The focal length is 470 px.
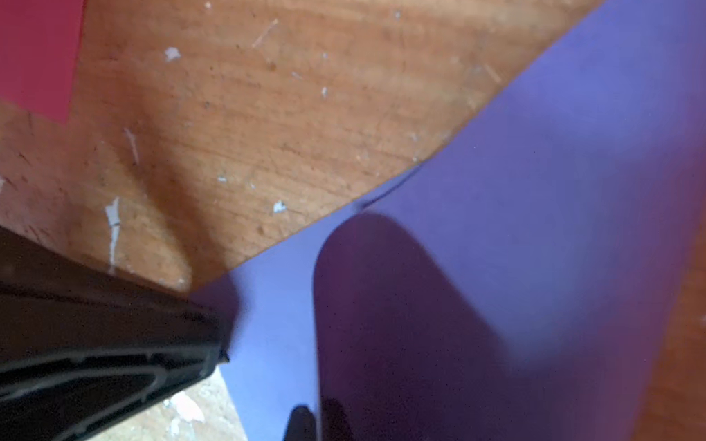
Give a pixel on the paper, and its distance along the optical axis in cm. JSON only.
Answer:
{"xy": [387, 354], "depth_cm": 10.5}

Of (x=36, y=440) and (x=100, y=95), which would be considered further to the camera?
(x=100, y=95)

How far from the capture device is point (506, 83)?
0.09 meters

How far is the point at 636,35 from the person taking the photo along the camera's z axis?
0.267 ft

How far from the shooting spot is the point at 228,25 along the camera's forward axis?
10.8 centimetres

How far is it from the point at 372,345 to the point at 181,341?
41 millimetres

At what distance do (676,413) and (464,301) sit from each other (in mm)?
39

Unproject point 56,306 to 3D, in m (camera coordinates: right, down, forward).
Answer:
(-0.055, 0.015, 0.085)

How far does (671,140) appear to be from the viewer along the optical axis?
8.2cm

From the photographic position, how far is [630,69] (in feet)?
0.27

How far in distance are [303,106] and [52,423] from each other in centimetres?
8.3

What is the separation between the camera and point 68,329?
0.275 ft

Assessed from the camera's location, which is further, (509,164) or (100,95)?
(100,95)

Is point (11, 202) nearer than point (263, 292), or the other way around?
point (263, 292)

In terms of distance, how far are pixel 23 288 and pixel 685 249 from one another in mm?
118

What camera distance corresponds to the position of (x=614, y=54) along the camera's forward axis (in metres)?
0.08

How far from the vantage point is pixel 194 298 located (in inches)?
4.82

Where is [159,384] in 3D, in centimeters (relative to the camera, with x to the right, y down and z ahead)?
(-4.4, 3.4, 10.6)
